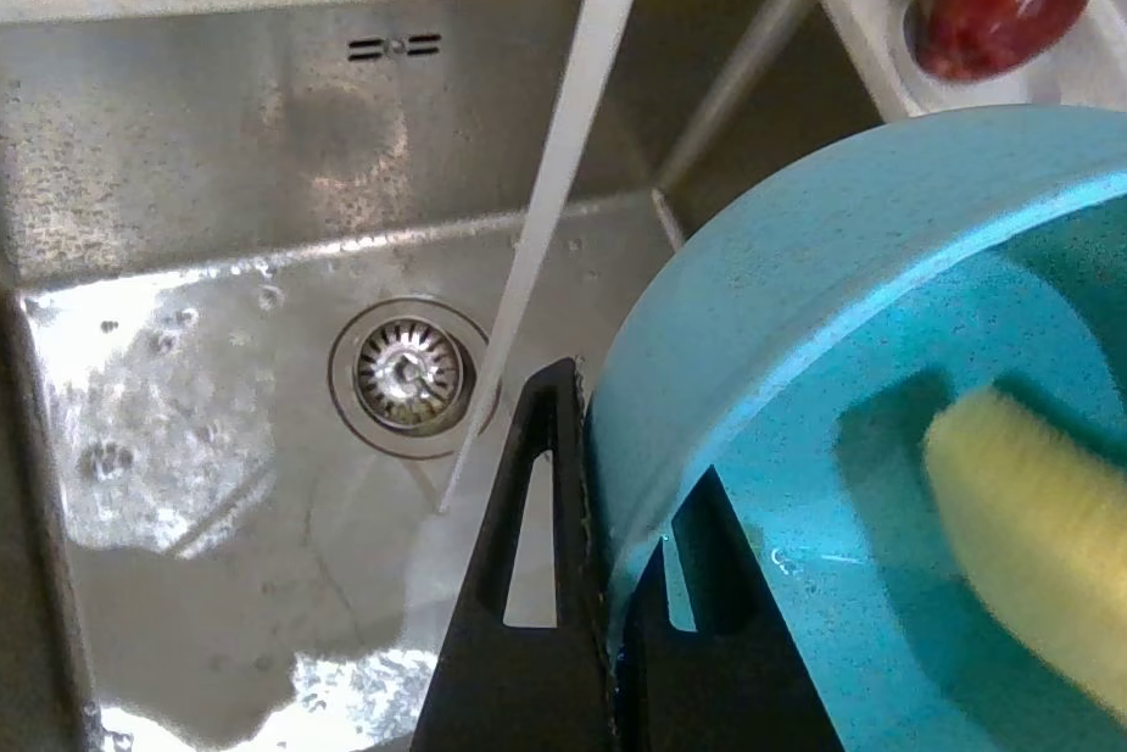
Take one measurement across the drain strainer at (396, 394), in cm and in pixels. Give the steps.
Real size ≈ 11.1 cm
Edge pixels: (382, 451), (421, 298)
Apparent size = √((421 - 382)² + (451 - 298)²) = 158 px
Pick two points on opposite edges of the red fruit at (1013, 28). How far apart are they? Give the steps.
Real size ≈ 6.8 cm
Edge pixels: (919, 28), (1069, 28)
Apparent size = 1069 - 919 = 150 px
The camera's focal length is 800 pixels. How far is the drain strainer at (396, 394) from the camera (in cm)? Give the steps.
Distance = focal length · real size / apparent size = 800 · 11.1 / 158 = 56.2 cm
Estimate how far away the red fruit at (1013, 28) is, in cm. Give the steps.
Distance = focal length · real size / apparent size = 800 · 6.8 / 150 = 36.3 cm
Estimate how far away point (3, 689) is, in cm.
34.6
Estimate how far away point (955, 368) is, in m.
0.148
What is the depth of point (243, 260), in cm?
52.3
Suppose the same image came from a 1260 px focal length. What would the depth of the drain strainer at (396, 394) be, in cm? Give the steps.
Distance = focal length · real size / apparent size = 1260 · 11.1 / 158 = 88.5 cm
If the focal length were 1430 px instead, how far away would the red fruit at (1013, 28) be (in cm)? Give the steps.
Distance = focal length · real size / apparent size = 1430 · 6.8 / 150 = 64.8 cm
